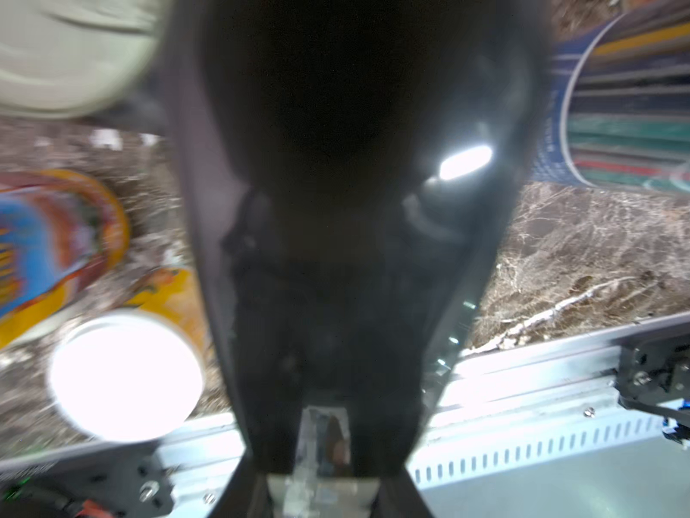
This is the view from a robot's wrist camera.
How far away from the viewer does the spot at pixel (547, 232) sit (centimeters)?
23.1 cm
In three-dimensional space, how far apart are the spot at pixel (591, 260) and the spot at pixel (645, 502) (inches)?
12.3 in
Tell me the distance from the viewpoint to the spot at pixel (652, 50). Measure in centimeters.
10.4 cm
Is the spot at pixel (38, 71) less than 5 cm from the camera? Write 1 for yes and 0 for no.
0
